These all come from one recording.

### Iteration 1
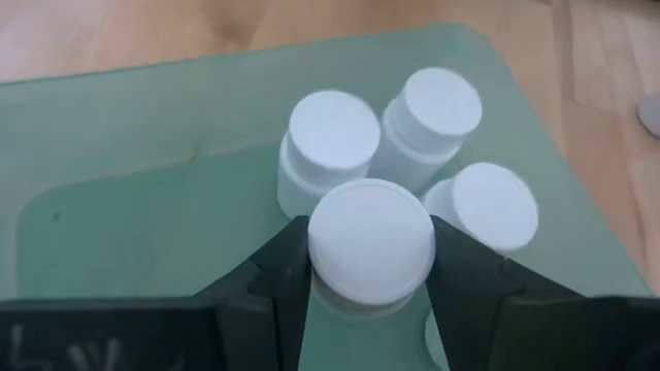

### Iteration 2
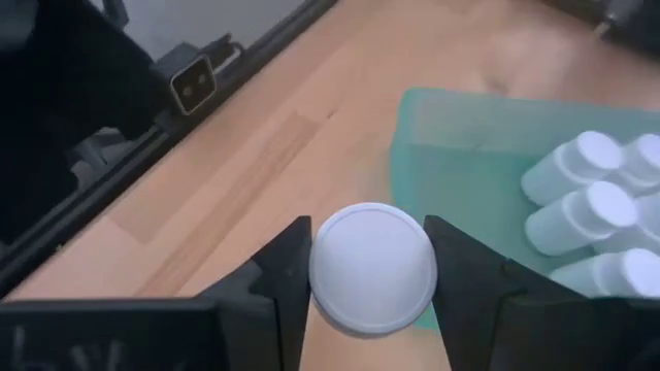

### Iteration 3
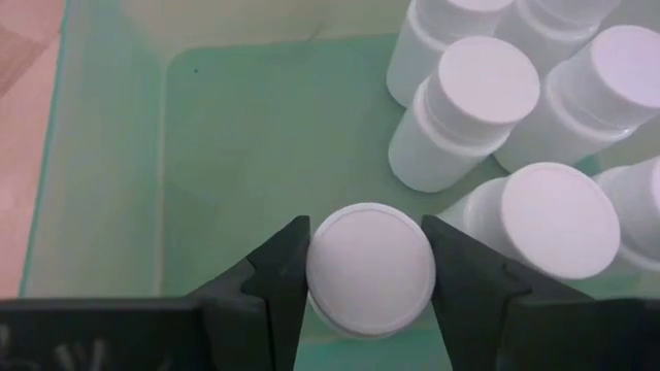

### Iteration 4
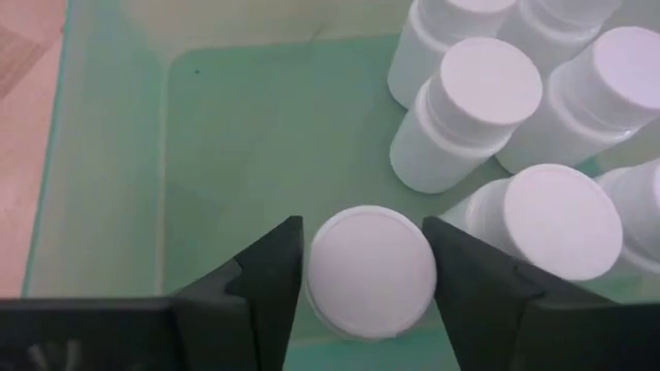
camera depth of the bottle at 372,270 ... 9.1 centimeters
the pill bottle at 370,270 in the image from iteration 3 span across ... 3.5 centimeters
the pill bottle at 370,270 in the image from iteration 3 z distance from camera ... 9.2 centimeters
